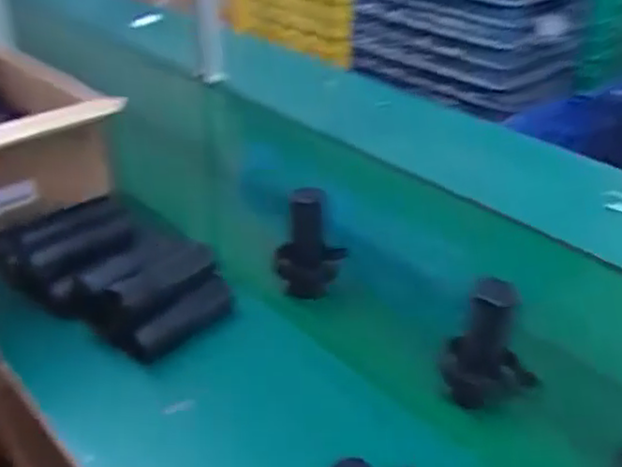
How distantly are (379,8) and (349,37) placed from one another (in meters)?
0.21

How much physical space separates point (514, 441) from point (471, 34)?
5.150 feet

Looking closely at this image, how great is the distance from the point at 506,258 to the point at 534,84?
3.529 ft

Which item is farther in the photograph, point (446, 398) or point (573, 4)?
point (573, 4)

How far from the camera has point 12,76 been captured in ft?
4.43

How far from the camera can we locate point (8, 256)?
111.2cm

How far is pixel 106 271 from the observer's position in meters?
0.93

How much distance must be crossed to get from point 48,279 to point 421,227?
878mm

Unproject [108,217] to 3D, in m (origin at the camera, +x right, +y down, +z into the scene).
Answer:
(-0.320, -0.026, 1.069)

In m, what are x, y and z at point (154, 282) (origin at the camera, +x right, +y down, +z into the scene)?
(-0.214, 0.067, 0.927)

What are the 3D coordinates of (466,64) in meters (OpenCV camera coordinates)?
(0.501, -0.543, 2.192)

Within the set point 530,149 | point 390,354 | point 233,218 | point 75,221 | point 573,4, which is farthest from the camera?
point 573,4

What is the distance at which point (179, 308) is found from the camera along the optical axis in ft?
3.04

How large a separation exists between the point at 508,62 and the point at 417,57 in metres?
0.31

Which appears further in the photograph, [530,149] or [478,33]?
[478,33]

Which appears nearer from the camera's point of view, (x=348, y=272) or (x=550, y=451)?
(x=550, y=451)

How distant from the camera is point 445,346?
912 millimetres

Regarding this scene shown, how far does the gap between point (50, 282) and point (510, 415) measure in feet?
2.16

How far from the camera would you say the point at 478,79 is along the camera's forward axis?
7.185 ft

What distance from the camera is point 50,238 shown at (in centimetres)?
101.1

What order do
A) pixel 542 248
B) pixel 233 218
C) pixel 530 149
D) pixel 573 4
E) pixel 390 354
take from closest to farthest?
pixel 390 354 < pixel 542 248 < pixel 530 149 < pixel 233 218 < pixel 573 4

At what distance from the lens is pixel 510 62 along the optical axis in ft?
7.01

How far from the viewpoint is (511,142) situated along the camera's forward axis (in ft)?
4.96
